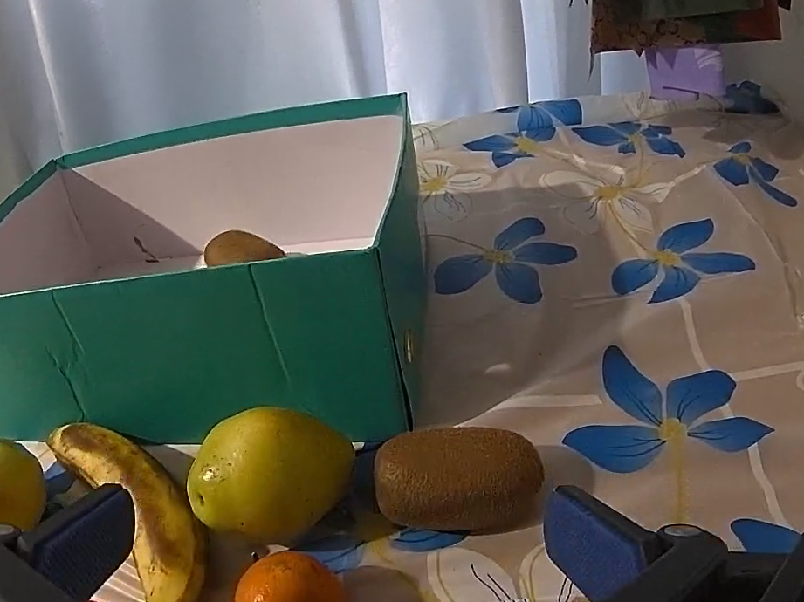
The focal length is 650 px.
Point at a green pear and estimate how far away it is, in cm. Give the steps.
Pixel: (268, 470)
Opposite edges: (196, 456), (345, 492)
Apparent size = sqrt((345 - 196)**2 + (492 - 456)**2) = 153 px
Physical size ~ 6.4 cm
Distance = focal length * physical size / apparent size = 650 * 6.4 / 153 = 27.2 cm
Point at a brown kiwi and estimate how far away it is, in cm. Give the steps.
Pixel: (467, 478)
Opposite edges: (374, 478), (543, 478)
Apparent size = 543 - 374 = 169 px
Physical size ~ 7.1 cm
Distance = focal length * physical size / apparent size = 650 * 7.1 / 169 = 27.3 cm
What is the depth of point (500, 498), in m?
0.251
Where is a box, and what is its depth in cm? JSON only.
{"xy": [79, 304], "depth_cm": 29.0}
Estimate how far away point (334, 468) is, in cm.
26.8
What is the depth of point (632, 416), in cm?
29.7
